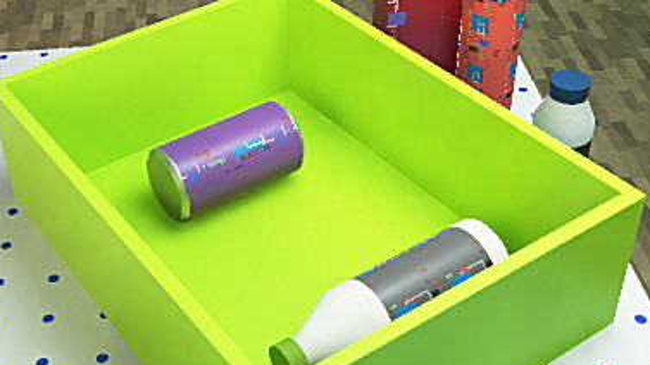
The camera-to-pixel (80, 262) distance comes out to 748 mm.
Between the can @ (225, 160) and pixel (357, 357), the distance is 284 mm.
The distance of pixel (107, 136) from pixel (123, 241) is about 257 mm.
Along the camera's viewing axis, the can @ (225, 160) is 802 mm out.
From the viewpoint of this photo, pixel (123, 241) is 635 mm away.
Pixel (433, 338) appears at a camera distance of 600 mm.
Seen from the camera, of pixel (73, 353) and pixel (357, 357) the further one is pixel (73, 353).
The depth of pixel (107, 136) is 871 mm.
